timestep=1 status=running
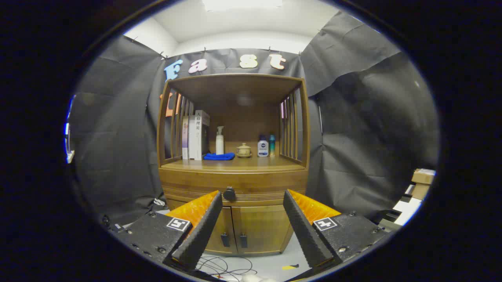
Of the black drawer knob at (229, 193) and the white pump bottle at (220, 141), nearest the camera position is the black drawer knob.
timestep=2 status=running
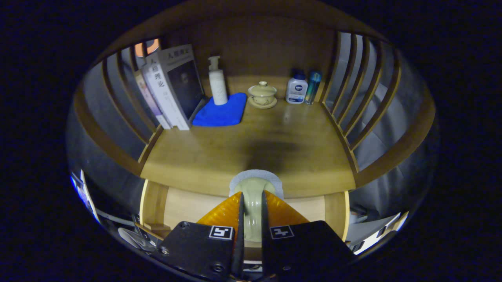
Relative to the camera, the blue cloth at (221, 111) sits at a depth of 34.6 centimeters.
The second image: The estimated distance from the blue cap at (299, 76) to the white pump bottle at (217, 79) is 23.5 centimeters.
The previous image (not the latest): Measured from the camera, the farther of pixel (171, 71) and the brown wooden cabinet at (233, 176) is pixel (171, 71).
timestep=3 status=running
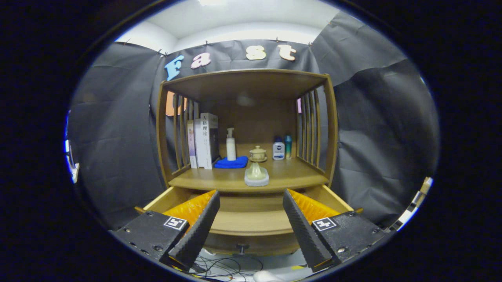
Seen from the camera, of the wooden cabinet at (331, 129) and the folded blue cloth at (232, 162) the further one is the folded blue cloth.
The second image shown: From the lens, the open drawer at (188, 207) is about 28.3 centimeters away.
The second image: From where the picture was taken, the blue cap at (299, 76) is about 29.9 centimeters away.
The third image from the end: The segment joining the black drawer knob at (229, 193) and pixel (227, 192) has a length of 0.8 centimeters.
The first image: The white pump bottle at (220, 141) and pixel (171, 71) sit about 123.2 centimeters from each other.
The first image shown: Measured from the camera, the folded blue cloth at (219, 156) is 58.9 centimeters away.
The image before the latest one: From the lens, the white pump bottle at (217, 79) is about 30.9 centimeters away.
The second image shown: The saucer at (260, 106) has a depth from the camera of 35.9 centimeters.
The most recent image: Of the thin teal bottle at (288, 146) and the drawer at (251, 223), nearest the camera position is the drawer.
